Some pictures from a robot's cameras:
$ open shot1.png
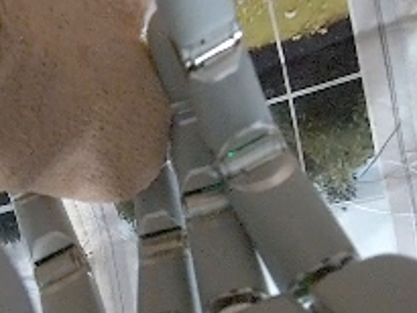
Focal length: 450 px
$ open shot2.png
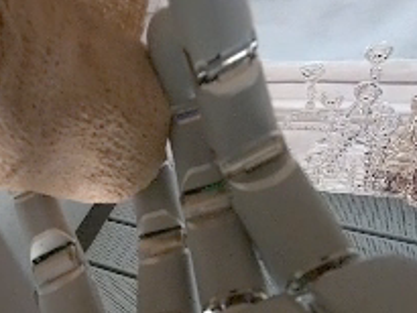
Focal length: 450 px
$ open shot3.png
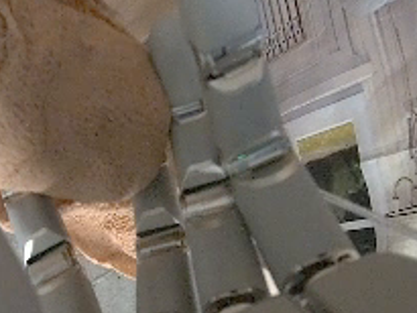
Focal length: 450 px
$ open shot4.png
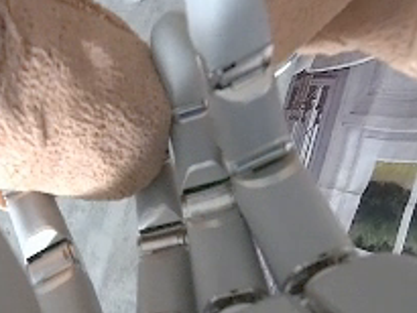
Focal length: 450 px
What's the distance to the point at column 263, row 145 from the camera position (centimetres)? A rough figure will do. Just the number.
10
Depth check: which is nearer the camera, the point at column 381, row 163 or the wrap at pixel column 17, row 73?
wrap at pixel column 17, row 73
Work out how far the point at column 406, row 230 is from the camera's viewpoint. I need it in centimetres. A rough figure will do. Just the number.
67
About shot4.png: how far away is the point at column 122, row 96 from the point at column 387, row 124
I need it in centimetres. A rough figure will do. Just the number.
68
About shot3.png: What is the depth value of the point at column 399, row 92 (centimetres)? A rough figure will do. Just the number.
62
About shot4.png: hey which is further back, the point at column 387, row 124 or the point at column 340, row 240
point at column 387, row 124
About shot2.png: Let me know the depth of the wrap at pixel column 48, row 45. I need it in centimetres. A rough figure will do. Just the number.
10
